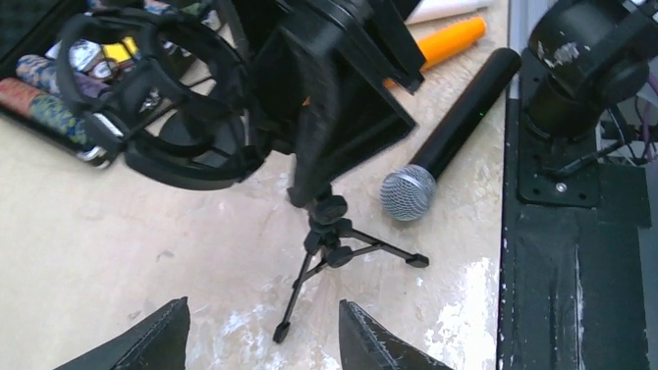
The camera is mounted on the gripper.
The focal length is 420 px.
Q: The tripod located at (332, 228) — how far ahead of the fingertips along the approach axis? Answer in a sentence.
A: Only counting the approach direction, the tripod located at (332, 228) is forward of the fingertip plane by 118 mm.
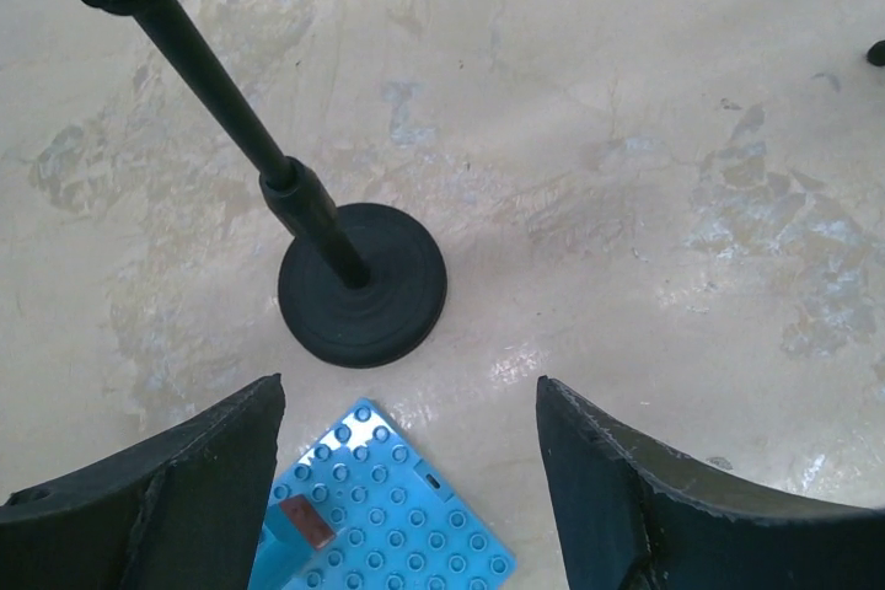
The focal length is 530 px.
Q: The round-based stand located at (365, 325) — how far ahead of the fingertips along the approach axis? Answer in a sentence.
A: Only counting the approach direction, the round-based stand located at (365, 325) is forward of the fingertip plane by 127 mm.
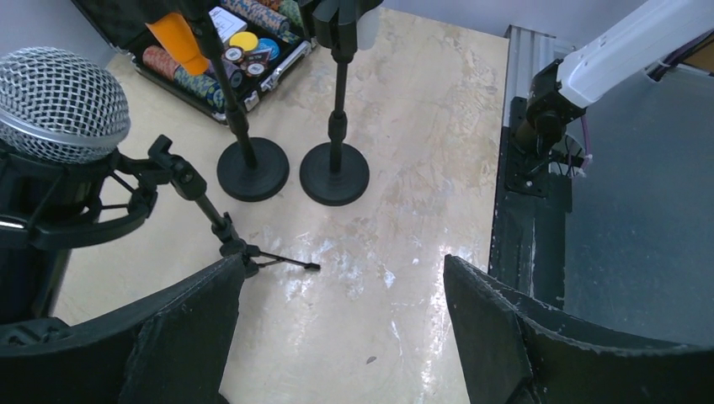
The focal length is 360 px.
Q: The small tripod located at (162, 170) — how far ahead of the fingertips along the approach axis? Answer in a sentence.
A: Only counting the approach direction, the small tripod located at (162, 170) is forward of the fingertip plane by 93 mm.
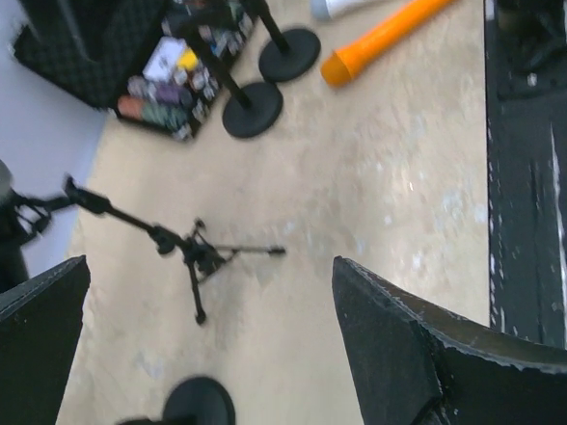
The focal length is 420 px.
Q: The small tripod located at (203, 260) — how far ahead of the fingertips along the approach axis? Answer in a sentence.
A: Only counting the approach direction, the small tripod located at (203, 260) is forward of the fingertip plane by 218 mm.
